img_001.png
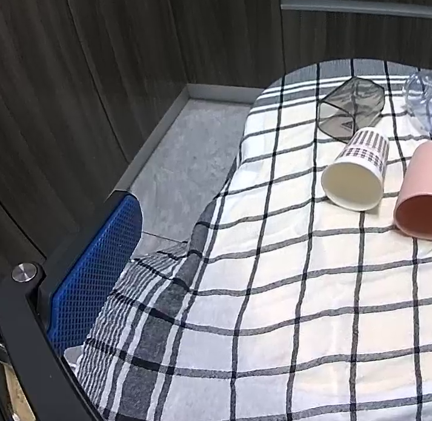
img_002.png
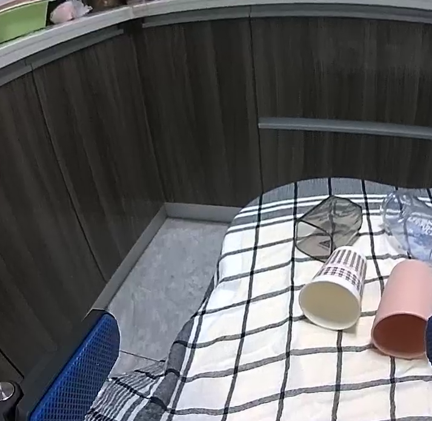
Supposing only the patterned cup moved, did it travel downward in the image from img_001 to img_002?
yes
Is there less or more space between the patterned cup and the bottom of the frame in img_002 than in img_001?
less
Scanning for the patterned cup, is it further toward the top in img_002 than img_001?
no
